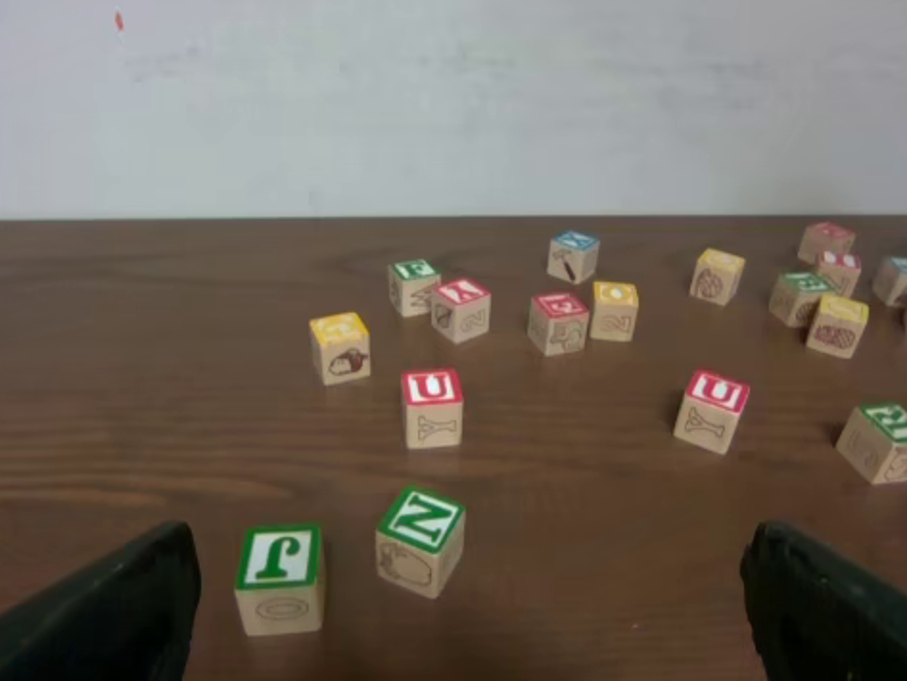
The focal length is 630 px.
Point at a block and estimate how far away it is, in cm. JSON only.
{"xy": [420, 528], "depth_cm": 25.7}
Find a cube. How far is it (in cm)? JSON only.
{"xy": [886, 444], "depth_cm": 31.7}
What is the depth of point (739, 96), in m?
0.586
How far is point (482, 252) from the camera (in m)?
0.546
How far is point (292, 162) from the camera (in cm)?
56.8
